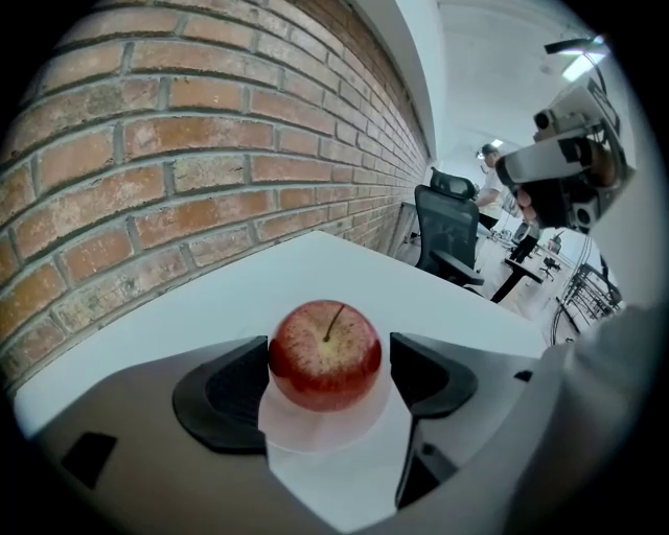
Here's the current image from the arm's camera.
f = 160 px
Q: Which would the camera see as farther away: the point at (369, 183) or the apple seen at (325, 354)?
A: I think the point at (369, 183).
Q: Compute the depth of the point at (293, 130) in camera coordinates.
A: I'd say 9.7 inches.
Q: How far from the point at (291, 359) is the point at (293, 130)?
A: They're about 14.2 inches apart.
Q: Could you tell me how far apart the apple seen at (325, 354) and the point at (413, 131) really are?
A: Just about 57.1 inches.
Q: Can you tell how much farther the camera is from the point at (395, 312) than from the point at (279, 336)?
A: Looks like 5.2 inches.
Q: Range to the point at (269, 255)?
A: It's roughly 11.6 inches from the lens.
